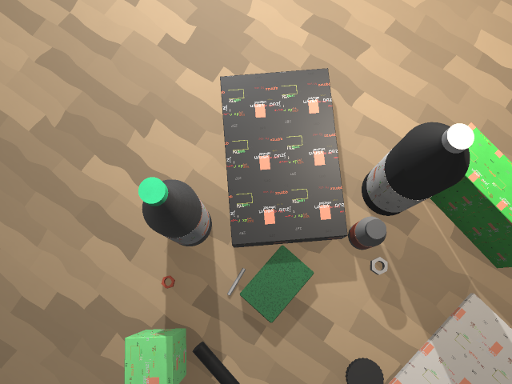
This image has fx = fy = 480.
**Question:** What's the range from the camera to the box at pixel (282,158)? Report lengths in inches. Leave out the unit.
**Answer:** 31.1

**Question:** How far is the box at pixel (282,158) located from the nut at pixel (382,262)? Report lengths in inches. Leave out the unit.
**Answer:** 9.5

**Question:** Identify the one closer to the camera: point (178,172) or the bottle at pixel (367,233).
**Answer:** bottle at pixel (367,233)

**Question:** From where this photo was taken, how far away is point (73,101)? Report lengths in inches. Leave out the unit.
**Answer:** 34.3

